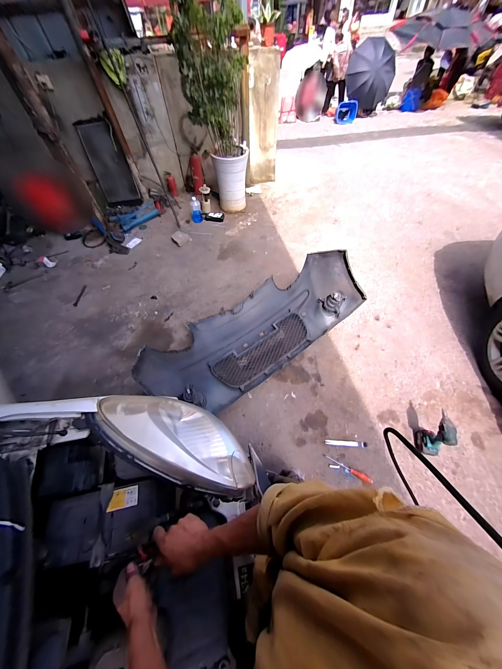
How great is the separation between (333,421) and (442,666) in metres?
1.53

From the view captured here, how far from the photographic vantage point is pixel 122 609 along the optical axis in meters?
0.43

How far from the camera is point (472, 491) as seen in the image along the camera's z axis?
4.233 feet

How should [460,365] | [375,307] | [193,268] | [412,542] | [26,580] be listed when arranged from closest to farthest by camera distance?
[412,542], [26,580], [460,365], [375,307], [193,268]

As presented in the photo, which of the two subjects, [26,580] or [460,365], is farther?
[460,365]

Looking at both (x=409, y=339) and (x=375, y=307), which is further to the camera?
(x=375, y=307)

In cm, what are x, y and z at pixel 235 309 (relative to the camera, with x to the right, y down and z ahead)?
(-11.9, -19.6, 188.5)

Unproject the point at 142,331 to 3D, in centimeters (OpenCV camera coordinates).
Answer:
(-95.0, -2.4, 209.6)

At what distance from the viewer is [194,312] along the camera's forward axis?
84.68 inches

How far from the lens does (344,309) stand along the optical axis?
6.192ft

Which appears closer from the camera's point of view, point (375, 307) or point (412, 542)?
point (412, 542)

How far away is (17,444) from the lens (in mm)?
602

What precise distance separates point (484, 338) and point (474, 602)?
223.5 cm

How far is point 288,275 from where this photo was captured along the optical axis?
2.38 metres

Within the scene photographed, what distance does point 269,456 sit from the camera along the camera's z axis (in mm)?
1434

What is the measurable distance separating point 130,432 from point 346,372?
1.50 meters

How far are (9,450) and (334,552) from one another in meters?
0.78

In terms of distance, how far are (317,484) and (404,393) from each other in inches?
60.76

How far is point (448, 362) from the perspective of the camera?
173.6cm

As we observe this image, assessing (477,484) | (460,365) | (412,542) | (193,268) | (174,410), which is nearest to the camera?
(412,542)

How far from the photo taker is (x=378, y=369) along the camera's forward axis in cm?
171.7

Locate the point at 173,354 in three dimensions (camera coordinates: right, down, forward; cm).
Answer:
(-51.2, 13.3, 157.4)

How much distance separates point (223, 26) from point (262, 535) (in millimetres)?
3056
